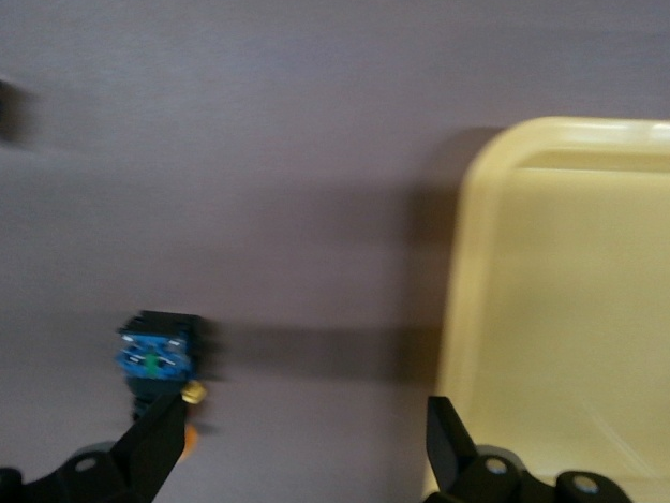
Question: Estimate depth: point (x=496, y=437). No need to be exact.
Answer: 10 in

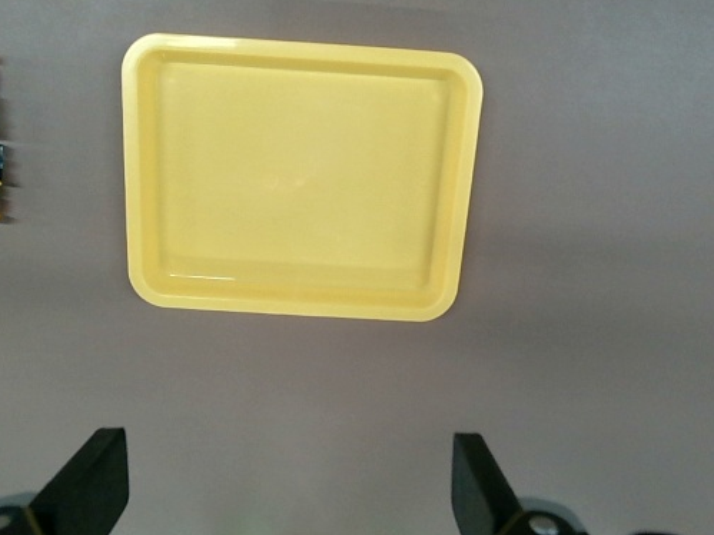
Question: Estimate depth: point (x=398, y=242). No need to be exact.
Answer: 23 in

